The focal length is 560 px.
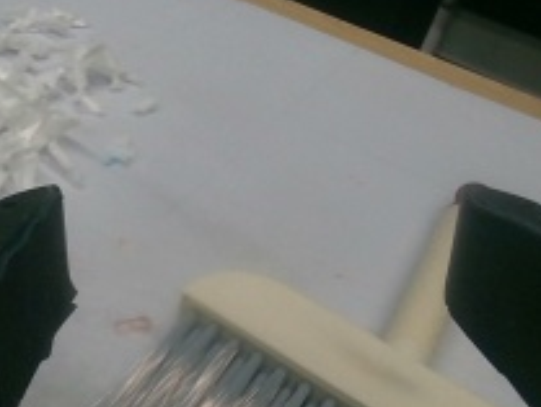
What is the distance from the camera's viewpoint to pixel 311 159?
0.341 meters

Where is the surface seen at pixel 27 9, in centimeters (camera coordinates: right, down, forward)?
(-18.3, -14.6, 40.4)

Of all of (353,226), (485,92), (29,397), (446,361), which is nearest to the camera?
(29,397)

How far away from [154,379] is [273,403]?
42mm

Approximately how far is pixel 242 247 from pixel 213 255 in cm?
1.6

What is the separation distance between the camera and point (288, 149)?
0.343m

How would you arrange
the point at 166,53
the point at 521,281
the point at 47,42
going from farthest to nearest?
the point at 166,53, the point at 47,42, the point at 521,281

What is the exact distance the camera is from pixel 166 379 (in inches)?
7.59

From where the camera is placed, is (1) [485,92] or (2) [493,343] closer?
(2) [493,343]

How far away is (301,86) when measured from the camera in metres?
0.410

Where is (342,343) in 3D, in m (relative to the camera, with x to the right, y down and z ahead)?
(0.026, 0.052, 0.212)

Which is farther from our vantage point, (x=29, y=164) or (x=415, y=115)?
(x=415, y=115)

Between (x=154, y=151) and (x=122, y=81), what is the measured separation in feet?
0.250

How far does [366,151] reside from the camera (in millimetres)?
363

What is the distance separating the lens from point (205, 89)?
0.375m

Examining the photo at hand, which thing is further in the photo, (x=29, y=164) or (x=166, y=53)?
(x=166, y=53)

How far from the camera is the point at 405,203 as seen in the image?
1.085 feet

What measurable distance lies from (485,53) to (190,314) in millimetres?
1623

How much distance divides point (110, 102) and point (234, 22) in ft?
0.585

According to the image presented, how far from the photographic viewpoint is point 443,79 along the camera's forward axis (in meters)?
0.520

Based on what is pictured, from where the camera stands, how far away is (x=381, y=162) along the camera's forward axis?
1.176ft

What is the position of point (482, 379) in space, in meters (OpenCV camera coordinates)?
(0.089, 0.074, 0.247)

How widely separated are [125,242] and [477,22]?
1.590m
